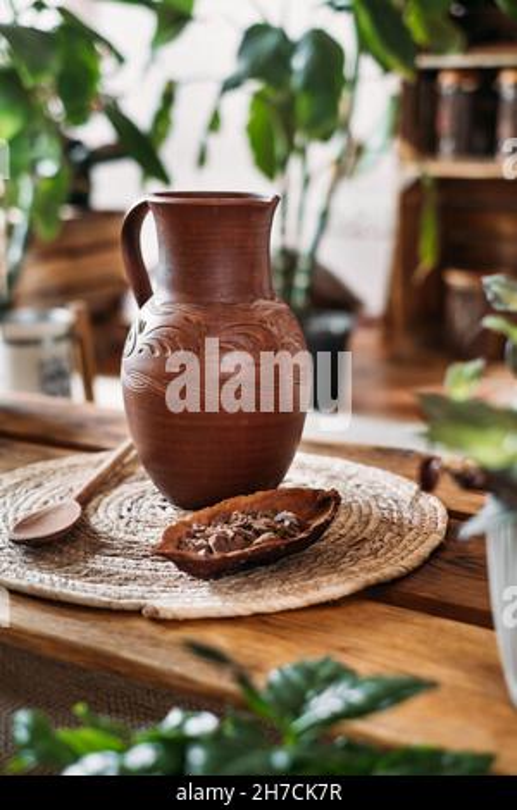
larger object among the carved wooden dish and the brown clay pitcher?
The brown clay pitcher.
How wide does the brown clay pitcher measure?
About 0.5ft.
